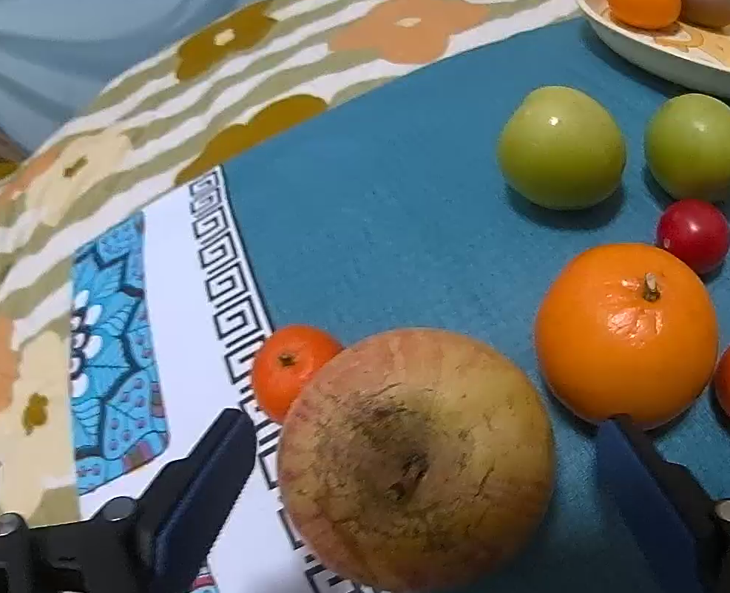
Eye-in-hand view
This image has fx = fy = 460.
Operator: For the log: distance between the kiwi at pixel (x=707, y=1) and the red fruit at pixel (x=694, y=234), in inches? Number only.
Robot: 10.1
Operator: How much distance separates the camera from the flowered blanket at pixel (x=62, y=186), in inches? Number only.
Robot: 29.6
Operator: Find the depth of the kiwi at pixel (x=707, y=1). (Unit: inches) Number only.
Robot: 8.6
Operator: Work out how far the yellow-brown apple at pixel (x=415, y=460) is from the camera's viewpoint. (Unit: inches) Number only.
Robot: 3.8
Operator: Order the red fruit at pixel (x=694, y=234) and point (x=511, y=250) by distance to the camera: which is closest?
Robot: red fruit at pixel (x=694, y=234)
